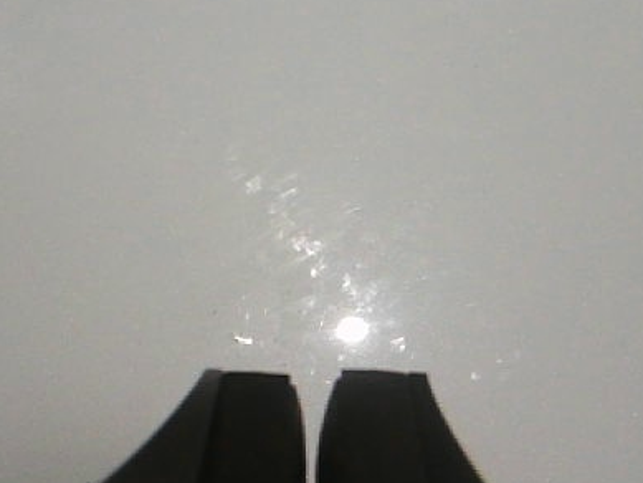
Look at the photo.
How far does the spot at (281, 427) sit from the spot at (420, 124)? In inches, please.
14 inches
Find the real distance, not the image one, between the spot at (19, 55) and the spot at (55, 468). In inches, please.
12 inches
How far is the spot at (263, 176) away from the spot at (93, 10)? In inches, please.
8 inches
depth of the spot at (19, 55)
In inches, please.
21 inches
